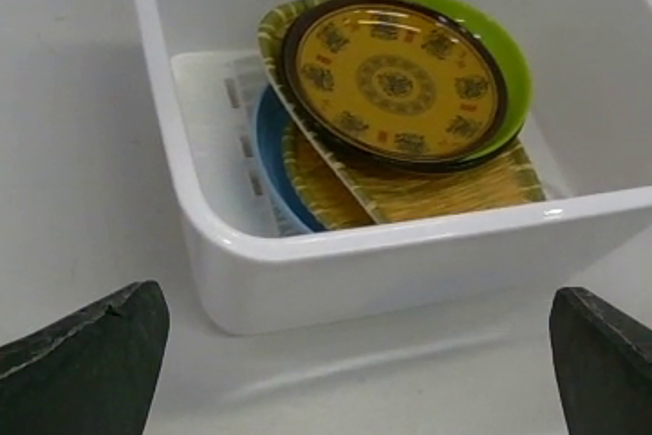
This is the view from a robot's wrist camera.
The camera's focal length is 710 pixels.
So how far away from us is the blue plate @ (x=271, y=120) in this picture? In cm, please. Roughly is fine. 48 centimetres
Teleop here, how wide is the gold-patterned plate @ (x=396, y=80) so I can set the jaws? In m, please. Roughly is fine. 0.15 metres
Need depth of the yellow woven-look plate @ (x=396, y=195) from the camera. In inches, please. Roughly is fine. 18 inches
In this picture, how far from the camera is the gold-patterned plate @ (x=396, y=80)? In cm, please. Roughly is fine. 48 centimetres
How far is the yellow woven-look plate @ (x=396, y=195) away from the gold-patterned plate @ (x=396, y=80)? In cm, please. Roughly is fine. 8 centimetres
